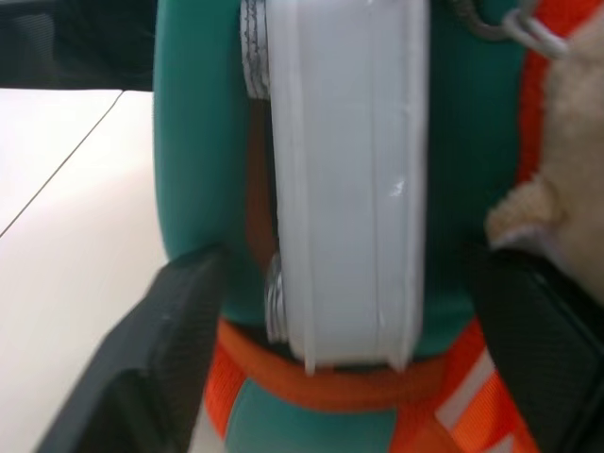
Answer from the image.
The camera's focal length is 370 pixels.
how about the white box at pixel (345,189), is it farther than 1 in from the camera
Yep

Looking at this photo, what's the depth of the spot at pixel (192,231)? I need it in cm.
9.2

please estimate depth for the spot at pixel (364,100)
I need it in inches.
2.6

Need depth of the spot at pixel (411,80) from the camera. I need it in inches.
2.5

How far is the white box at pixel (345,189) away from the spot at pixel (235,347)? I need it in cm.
6.1

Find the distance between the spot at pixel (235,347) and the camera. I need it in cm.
10.6

